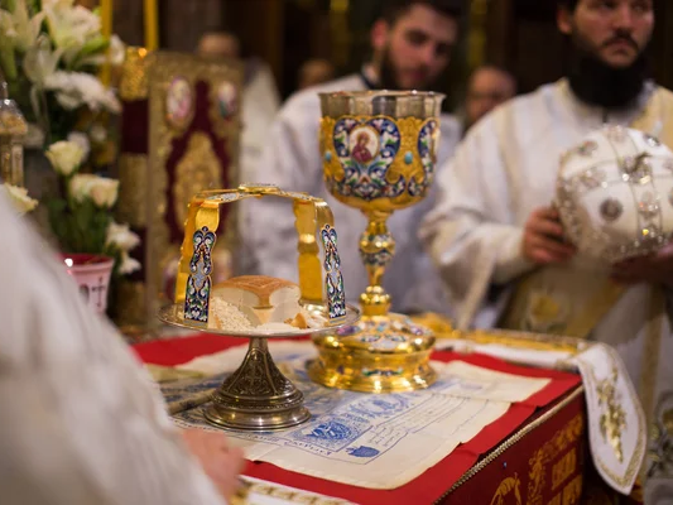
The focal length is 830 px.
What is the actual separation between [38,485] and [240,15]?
4725mm

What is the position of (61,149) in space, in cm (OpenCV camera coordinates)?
(-62, -23, 186)

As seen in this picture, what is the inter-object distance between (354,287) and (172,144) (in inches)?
50.0

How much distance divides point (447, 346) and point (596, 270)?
19.4 inches

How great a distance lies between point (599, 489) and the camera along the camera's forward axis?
6.10ft

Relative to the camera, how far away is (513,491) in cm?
141

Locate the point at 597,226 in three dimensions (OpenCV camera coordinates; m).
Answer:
(0.59, -0.06, 1.87)

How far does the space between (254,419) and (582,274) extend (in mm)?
1282

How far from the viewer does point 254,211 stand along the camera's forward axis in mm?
3372

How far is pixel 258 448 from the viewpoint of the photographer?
1263 millimetres

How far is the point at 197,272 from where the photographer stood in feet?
4.34

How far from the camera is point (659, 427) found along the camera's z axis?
2224 mm

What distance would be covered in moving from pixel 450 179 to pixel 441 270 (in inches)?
11.9

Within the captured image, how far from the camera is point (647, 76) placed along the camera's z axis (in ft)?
7.84

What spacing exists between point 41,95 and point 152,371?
701 millimetres

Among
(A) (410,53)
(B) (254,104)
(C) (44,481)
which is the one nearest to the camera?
(C) (44,481)

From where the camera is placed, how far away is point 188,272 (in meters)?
1.37

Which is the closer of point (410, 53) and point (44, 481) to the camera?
point (44, 481)

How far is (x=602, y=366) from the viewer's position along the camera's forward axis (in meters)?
1.92

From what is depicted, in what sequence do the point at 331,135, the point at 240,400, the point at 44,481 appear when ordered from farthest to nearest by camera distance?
the point at 331,135
the point at 240,400
the point at 44,481

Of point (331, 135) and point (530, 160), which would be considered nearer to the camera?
point (331, 135)

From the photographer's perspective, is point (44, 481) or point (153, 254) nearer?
point (44, 481)

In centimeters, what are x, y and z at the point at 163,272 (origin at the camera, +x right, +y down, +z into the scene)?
(-46, 5, 221)
